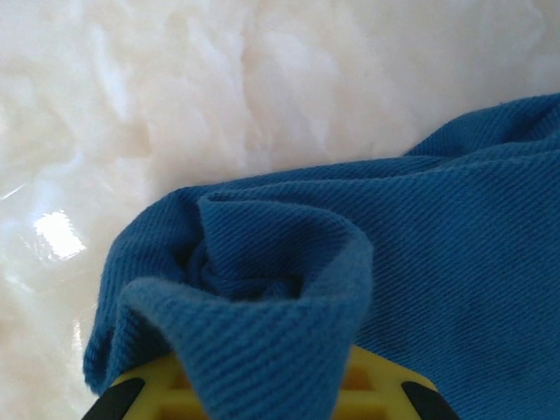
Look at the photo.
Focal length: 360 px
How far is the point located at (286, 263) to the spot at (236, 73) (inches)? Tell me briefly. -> Around 2.5 in.
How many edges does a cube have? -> Twelve edges
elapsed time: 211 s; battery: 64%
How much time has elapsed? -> The elapsed time is 211 seconds.
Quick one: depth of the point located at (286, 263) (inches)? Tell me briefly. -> It's roughly 3.8 in from the lens.
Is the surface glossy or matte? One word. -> Glossy
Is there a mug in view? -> No, there's no mug.
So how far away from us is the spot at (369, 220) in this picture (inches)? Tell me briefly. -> Approximately 4.1 in.
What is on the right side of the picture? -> Blue ribbed fabric
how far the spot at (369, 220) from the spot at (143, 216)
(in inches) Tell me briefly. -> 2.6 in or so.
